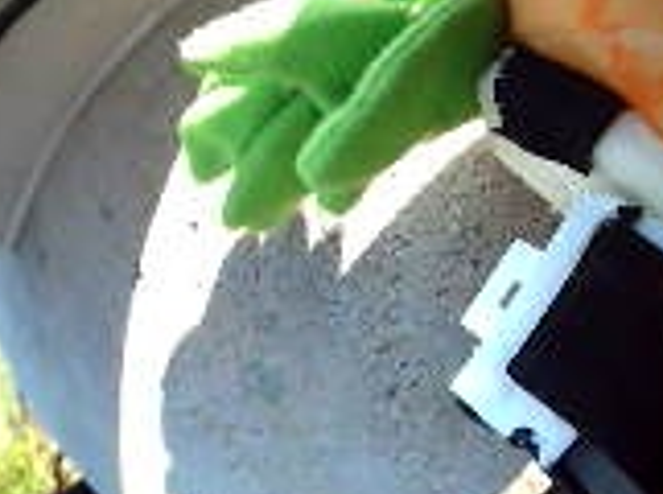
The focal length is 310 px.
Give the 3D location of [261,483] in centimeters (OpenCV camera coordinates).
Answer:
(-3.9, 11.0, 12.4)

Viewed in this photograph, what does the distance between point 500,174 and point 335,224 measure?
54 mm

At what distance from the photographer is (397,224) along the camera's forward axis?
0.098m

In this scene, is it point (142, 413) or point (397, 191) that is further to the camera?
point (142, 413)

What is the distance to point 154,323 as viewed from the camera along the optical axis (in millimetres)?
134

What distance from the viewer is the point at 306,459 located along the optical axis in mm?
114

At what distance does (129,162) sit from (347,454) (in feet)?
0.515

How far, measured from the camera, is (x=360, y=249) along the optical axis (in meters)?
0.102

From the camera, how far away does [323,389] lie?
0.356 feet

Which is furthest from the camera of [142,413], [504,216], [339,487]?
[142,413]

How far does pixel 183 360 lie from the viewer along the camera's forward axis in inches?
5.11

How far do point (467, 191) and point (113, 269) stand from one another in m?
0.157

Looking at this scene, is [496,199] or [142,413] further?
[142,413]

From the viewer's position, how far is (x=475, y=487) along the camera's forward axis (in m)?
0.091

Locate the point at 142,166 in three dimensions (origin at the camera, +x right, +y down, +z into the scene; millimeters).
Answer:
(-83, -37, 131)

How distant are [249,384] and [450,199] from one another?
0.102 m

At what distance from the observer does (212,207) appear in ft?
0.390

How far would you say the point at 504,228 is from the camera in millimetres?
88

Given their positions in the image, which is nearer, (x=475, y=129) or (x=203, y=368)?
(x=475, y=129)

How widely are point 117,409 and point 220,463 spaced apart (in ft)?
0.261

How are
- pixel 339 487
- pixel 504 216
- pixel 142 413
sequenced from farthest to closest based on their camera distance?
1. pixel 142 413
2. pixel 339 487
3. pixel 504 216

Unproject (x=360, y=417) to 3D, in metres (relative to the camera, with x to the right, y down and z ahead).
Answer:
(0.009, 0.062, 0.105)

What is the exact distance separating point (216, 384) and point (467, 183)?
4.89 inches
